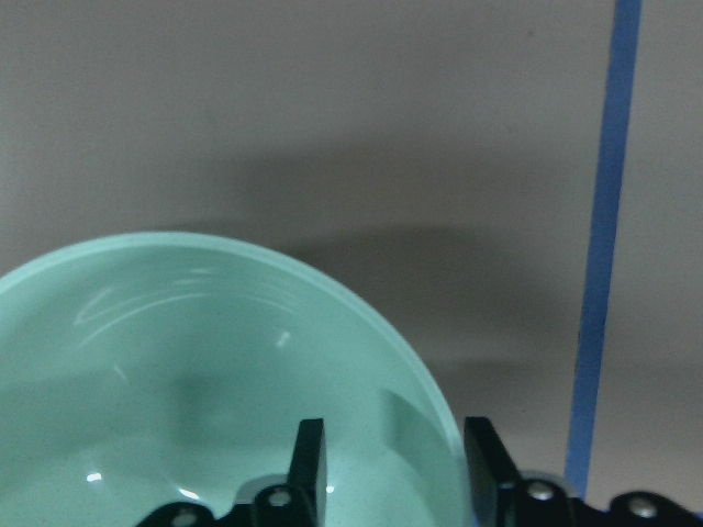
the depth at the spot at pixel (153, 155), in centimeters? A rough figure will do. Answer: Approximately 18 cm
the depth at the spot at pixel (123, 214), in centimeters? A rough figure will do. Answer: Approximately 19 cm
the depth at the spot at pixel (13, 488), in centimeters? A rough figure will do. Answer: Approximately 16 cm
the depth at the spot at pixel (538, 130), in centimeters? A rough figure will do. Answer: Approximately 18 cm
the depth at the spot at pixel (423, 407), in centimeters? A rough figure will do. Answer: Approximately 16 cm
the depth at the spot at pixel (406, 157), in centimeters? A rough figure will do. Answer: Approximately 18 cm
